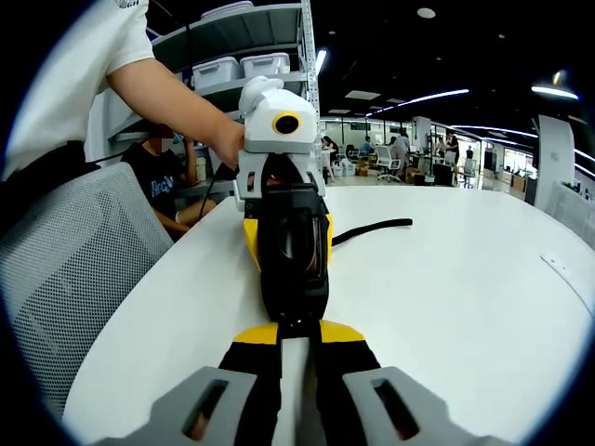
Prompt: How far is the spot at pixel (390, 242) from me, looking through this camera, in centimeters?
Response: 22.6

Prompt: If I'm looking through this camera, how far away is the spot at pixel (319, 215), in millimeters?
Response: 127

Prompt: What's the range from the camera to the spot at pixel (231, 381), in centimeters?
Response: 5.2

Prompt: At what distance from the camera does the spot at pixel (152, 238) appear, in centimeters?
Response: 23.3

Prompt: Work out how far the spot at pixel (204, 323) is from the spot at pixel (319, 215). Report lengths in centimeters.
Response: 11.9

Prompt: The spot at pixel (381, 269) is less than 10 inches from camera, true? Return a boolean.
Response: true

